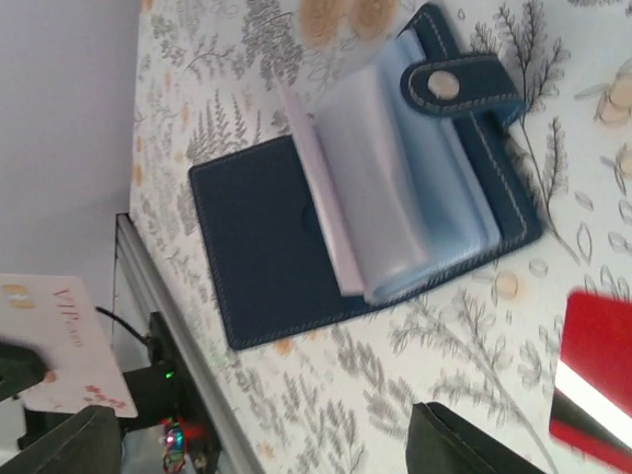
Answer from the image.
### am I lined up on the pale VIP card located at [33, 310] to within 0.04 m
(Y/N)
N

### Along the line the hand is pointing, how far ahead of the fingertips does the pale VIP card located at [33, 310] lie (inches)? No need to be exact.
roughly 3 in

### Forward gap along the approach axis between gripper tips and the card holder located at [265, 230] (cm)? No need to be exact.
roughly 15 cm

